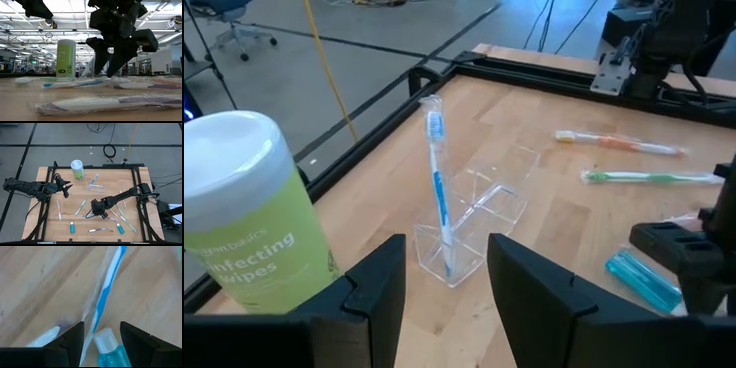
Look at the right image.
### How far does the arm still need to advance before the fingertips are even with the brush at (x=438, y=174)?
24.2 cm.

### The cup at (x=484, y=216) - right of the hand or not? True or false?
True.

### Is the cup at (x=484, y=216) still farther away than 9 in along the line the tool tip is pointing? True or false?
True.

